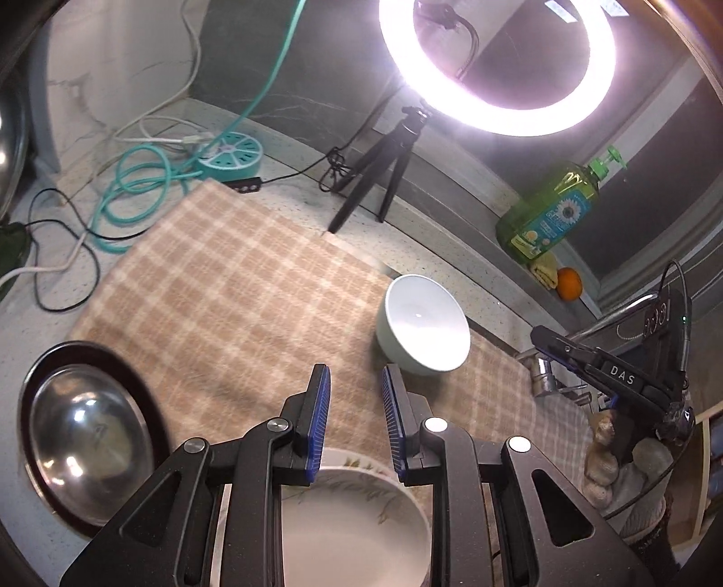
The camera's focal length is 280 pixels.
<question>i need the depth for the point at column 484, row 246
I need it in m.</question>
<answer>I'd say 0.448 m.</answer>
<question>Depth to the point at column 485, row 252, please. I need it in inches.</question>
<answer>Its depth is about 17.9 in.</answer>
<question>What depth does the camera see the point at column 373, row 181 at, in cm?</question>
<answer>Maybe 34.2 cm.</answer>
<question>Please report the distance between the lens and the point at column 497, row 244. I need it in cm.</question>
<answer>Depth: 44.2 cm.</answer>
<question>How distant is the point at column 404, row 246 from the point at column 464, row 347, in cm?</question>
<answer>Around 22.9 cm, point to point.</answer>
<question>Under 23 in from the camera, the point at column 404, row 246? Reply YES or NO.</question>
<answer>YES</answer>
